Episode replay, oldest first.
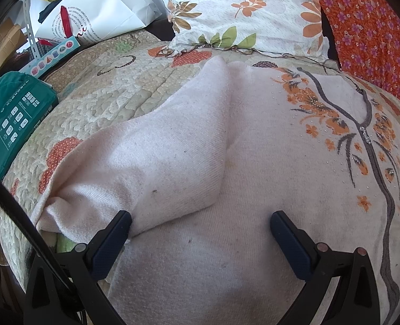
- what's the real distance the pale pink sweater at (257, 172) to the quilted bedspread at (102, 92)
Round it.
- Roughly 29 centimetres
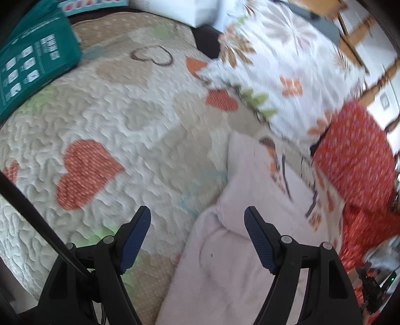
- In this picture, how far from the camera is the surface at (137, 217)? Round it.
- Roughly 9 centimetres
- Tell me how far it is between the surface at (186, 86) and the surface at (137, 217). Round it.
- Roughly 29 centimetres
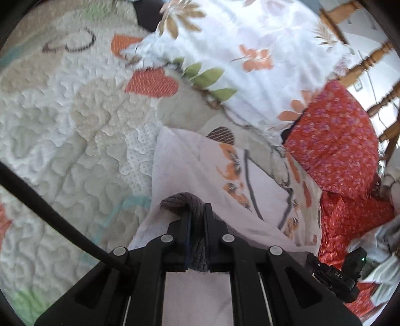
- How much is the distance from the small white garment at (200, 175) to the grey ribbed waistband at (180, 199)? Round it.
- Roughly 6 centimetres
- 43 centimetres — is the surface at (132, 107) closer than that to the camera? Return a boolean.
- True
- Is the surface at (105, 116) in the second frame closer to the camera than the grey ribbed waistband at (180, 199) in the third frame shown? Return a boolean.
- False
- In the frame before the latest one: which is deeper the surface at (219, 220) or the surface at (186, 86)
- The surface at (186, 86)
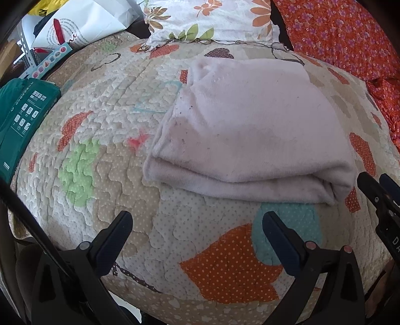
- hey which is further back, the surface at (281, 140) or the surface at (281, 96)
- The surface at (281, 96)
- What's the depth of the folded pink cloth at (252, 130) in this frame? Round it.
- Roughly 13 centimetres
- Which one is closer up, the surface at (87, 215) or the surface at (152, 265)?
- The surface at (152, 265)
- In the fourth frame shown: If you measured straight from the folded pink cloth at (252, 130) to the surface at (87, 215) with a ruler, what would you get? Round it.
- Roughly 20 centimetres
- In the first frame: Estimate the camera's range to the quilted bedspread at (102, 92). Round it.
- Roughly 25 centimetres
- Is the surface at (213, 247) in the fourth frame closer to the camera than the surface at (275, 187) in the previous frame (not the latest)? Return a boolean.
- True
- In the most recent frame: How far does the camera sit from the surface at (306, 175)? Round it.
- Roughly 12 centimetres
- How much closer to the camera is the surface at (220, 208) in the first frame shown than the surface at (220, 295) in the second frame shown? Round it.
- 5 centimetres
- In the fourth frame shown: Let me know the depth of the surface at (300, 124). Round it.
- Roughly 13 centimetres
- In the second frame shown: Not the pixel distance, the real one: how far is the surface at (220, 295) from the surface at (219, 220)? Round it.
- Roughly 11 centimetres
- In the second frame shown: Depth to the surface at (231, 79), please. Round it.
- Roughly 33 centimetres
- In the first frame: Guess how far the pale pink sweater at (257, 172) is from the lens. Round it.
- Roughly 12 centimetres
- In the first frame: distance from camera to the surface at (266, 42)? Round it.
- Roughly 27 centimetres
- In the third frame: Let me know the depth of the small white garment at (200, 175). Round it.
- Roughly 19 centimetres
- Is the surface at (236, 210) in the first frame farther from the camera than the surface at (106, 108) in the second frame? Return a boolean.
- False
